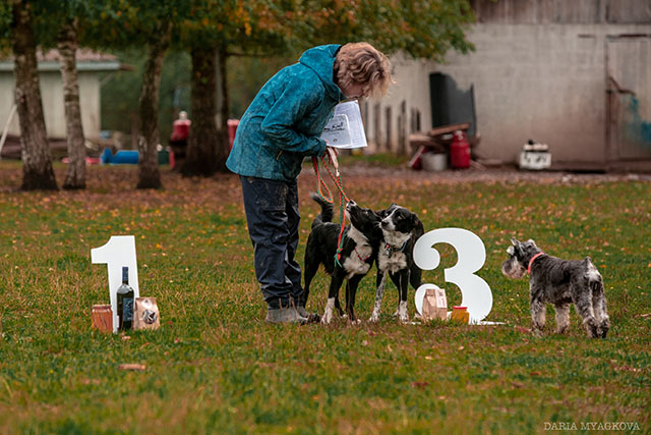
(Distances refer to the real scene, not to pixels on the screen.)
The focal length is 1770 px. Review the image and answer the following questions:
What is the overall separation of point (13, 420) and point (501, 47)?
4144 cm

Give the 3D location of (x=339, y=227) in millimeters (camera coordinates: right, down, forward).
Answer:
(106, 78, 13630)

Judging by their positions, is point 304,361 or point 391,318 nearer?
point 304,361

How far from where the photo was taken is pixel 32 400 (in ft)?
29.0

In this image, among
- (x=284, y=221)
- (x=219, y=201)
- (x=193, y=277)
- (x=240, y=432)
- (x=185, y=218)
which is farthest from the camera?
(x=219, y=201)

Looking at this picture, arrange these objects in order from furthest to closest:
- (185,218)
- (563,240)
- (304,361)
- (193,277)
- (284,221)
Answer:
(185,218)
(563,240)
(193,277)
(284,221)
(304,361)

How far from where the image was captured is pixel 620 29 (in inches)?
1882

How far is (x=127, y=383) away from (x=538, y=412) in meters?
2.17

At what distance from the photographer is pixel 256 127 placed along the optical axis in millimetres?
12344

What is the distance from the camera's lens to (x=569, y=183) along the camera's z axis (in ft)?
132

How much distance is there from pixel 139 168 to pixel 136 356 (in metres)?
27.3

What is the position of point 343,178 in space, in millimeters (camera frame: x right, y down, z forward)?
(455, -987, 45281)

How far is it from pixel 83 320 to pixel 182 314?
0.84 meters

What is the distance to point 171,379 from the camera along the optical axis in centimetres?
946

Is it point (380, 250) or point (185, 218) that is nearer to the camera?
point (380, 250)

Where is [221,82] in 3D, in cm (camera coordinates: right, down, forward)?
(-287, -372, 4873)

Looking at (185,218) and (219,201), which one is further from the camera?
(219,201)

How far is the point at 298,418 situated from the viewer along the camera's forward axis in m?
8.32

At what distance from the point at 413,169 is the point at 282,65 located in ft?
90.8

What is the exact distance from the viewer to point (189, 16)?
1294 inches

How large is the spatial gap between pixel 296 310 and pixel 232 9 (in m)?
19.1

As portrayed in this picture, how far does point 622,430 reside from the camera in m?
8.42

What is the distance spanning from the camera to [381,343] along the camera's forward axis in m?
11.4
